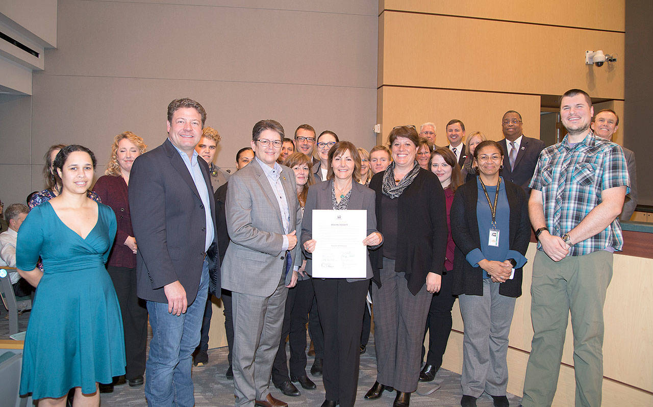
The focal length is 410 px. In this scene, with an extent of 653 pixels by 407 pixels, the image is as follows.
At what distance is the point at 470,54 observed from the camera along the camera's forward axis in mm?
6965

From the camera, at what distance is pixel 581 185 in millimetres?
2529

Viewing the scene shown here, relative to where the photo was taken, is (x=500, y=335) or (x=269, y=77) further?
(x=269, y=77)

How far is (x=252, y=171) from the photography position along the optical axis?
256 cm

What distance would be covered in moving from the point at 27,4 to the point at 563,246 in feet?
23.7

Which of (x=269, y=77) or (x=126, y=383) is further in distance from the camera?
(x=269, y=77)

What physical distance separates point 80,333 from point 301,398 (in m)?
1.62

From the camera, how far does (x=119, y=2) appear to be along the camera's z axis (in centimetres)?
648

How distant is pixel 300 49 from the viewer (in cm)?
686

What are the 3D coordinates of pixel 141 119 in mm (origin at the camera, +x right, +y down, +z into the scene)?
(-2935, -1328, 6559)

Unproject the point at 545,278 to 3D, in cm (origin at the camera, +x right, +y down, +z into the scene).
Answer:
(142, 48, 268)

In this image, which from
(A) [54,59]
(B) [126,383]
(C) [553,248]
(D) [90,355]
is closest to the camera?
(D) [90,355]

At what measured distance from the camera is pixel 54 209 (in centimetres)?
210

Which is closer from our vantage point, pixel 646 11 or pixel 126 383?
pixel 126 383

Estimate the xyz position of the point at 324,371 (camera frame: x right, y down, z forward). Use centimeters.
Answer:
(-1, 111, 273)

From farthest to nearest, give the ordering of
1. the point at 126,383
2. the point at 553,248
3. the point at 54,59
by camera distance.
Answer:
the point at 54,59
the point at 126,383
the point at 553,248

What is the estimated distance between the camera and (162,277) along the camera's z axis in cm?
213

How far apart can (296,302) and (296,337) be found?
0.89 ft

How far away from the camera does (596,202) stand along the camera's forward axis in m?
2.48

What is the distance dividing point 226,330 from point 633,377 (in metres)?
2.90

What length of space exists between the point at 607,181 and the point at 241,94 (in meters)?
5.52

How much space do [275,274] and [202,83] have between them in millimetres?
5016

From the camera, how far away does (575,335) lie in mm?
2553
